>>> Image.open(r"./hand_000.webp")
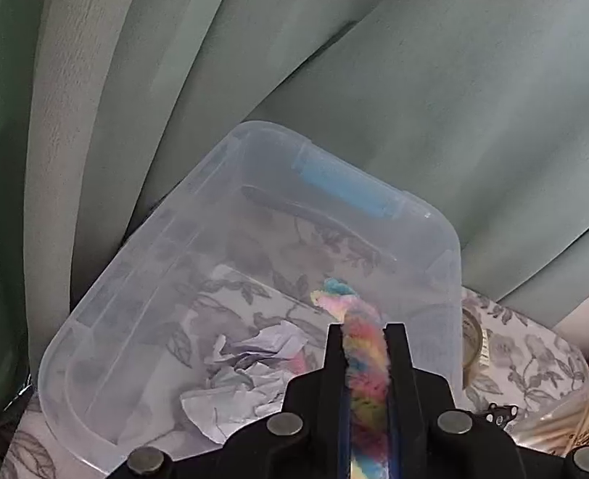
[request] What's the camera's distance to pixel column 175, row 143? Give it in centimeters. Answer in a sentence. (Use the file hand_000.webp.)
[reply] In camera coordinates, pixel column 175, row 143 has a depth of 41.8 cm.
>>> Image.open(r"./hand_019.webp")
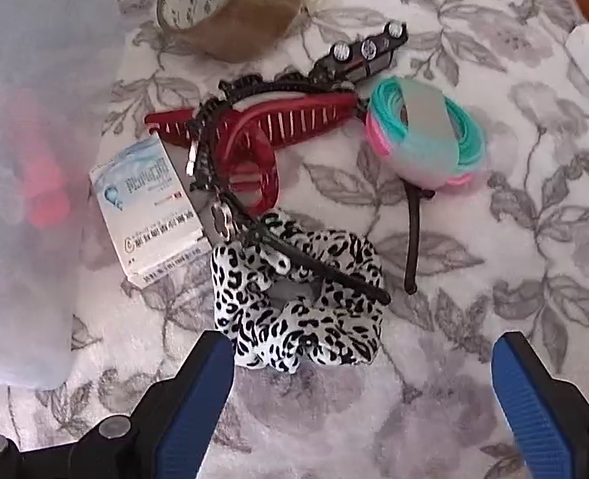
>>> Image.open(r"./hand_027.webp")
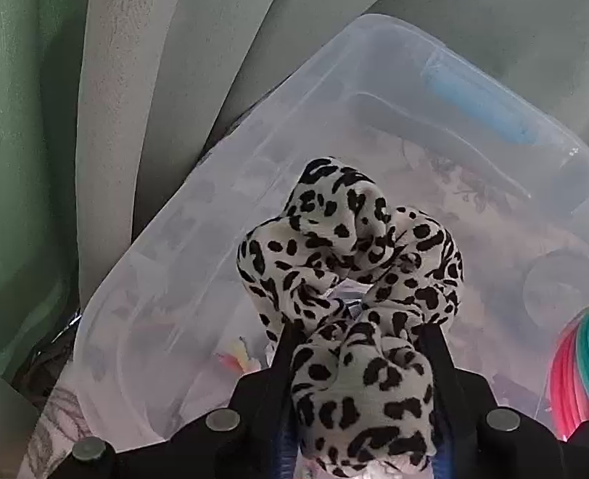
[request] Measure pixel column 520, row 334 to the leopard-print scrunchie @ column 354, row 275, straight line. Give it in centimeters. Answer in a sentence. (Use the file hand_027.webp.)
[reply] The direct distance between pixel column 520, row 334 and the leopard-print scrunchie @ column 354, row 275 works out to 32.0 cm.
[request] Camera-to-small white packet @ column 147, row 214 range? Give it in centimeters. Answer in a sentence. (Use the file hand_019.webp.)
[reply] The range from the camera to the small white packet @ column 147, row 214 is 21.6 cm.
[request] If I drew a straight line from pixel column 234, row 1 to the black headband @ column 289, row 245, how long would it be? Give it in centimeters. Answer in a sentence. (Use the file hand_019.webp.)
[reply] distance from pixel column 234, row 1 to the black headband @ column 289, row 245 is roughly 14.5 cm
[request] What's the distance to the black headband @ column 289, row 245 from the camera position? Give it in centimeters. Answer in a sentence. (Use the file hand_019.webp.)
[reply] The depth at the black headband @ column 289, row 245 is 19.1 cm.
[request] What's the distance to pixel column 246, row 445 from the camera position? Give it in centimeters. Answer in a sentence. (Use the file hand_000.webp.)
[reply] The estimated depth of pixel column 246, row 445 from the camera is 7.5 cm.
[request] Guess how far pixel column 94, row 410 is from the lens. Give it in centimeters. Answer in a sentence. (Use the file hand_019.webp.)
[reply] Judging by eye, pixel column 94, row 410 is 20.1 cm from the camera.
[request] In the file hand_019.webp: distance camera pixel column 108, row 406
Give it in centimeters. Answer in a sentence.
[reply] The camera sees pixel column 108, row 406 at a depth of 20.2 cm.
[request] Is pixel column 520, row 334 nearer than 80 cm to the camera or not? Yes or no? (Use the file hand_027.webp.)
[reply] Yes
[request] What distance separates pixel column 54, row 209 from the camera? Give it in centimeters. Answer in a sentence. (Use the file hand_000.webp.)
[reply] Measured from the camera, pixel column 54, row 209 is 25.8 cm away.
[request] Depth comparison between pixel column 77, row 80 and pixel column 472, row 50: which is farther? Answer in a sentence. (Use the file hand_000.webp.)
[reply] Of pixel column 77, row 80 and pixel column 472, row 50, the one with the larger depth is pixel column 472, row 50.
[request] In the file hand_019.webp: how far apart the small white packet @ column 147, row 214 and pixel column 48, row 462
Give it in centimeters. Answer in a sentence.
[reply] The actual distance between the small white packet @ column 147, row 214 and pixel column 48, row 462 is close to 15.4 cm.
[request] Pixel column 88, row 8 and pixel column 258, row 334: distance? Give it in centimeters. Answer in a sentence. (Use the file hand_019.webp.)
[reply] Measured in 3D, the distance from pixel column 88, row 8 to pixel column 258, row 334 is 21.2 cm.
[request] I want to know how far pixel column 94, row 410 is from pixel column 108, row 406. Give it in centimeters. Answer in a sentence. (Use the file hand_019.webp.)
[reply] Pixel column 108, row 406 lies at a distance from pixel column 94, row 410 of about 0.8 cm.
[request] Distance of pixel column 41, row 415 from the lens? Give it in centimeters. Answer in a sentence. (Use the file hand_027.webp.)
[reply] The depth at pixel column 41, row 415 is 21.1 cm.
